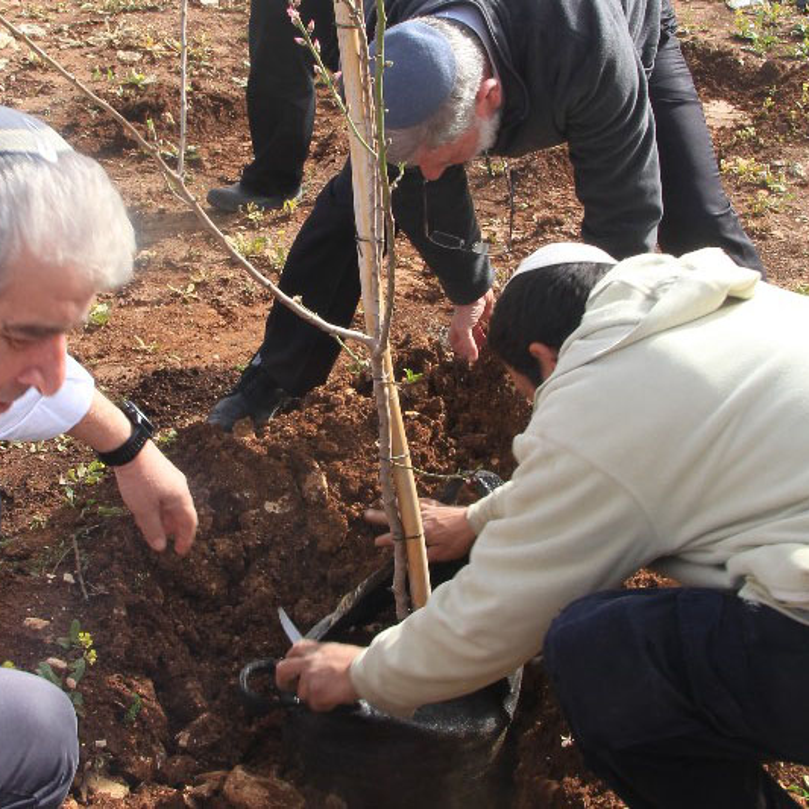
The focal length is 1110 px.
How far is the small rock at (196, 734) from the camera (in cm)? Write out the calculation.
Opposite edges: (179, 747), (219, 716)
Real span ~ 11.7 cm
Apparent span = sqrt((219 - 179)**2 + (747 - 716)**2) = 51 px
Depth = focal length * real span / apparent span = 1110 * 11.7 / 51 = 254.6 cm
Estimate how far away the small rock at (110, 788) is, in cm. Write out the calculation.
Opposite edges: (86, 785), (130, 789)
Real span ~ 9.6 cm
Apparent span = sqrt((130 - 86)**2 + (789 - 785)**2) = 44 px
Depth = focal length * real span / apparent span = 1110 * 9.6 / 44 = 242.2 cm
